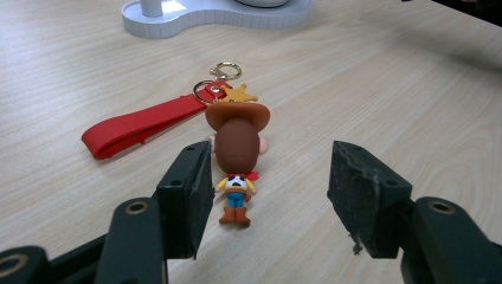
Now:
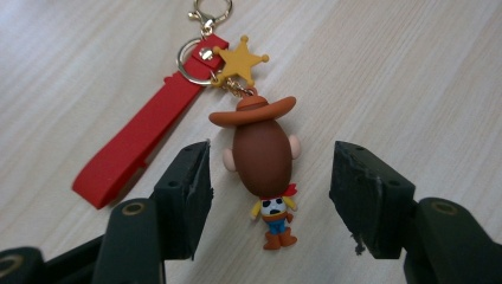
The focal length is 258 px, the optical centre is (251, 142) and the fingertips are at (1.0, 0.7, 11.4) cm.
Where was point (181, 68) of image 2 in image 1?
[194, 93]
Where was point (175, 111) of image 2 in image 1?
[180, 113]
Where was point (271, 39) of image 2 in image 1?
[267, 93]
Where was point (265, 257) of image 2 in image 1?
[217, 230]
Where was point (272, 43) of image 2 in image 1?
[267, 95]
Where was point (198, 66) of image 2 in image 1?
[207, 94]
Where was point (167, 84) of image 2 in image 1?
[180, 98]
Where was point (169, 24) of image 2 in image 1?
[195, 72]
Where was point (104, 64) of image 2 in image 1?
[141, 81]
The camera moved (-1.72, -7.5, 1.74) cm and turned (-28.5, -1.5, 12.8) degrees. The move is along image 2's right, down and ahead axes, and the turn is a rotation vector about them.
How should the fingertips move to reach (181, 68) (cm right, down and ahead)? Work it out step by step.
Same point in image 1: (194, 93)
Lens distortion: small
With the camera's turn undone = (194, 93) rotated by (28.5, 1.5, -12.8) degrees = (159, -47)
Parallax in y = -47 - 68 = -115 px
Pixels from centre = -47 - 142 = -189 px
Depth = (focal length * move down - pixels from centre * move ahead) / parallax = (258 * (-7.5) - (-189) * 1.74) / (-115) = (-1935 - (-328.86)) / (-115) = -1606.14 / (-115) = 14.0 cm
Right of the camera = (x - centre x) * depth / focal length = (181 - 251) * 14.0 / 258 = -3.8 cm
Down from the camera = (y - centre y) * depth / focal length = (68 - 142) * 14.0 / 258 = -4.0 cm
From the fingertips = (right, down, depth) - fingertips = (-3.8, -4.0, 14.0) - (1.0, 0.7, 11.4) = (-4.8, -4.7, 2.6) cm
Is that point where the fingertips would close? no
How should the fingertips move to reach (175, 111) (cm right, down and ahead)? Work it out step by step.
Same point in image 1: (180, 113)
Lens distortion: small
With the camera's turn undone = (180, 113) rotated by (28.5, 1.5, -12.8) degrees = (153, -15)
Parallax in y = -15 - 111 = -126 px
Pixels from centre = -15 - 142 = -157 px
Depth = (focal length * move down - pixels from centre * move ahead) / parallax = (258 * (-7.5) - (-157) * 1.74) / (-126) = (-1935 - (-273.18)) / (-126) = -1661.82 / (-126) = 13.2 cm
Right of the camera = (x - centre x) * depth / focal length = (175 - 251) * 13.2 / 258 = -3.9 cm
Down from the camera = (y - centre y) * depth / focal length = (111 - 142) * 13.2 / 258 = -1.6 cm
From the fingertips = (right, down, depth) - fingertips = (-3.9, -1.6, 13.2) - (1.0, 0.7, 11.4) = (-4.9, -2.3, 1.8) cm
Is that point where the fingertips would close? no
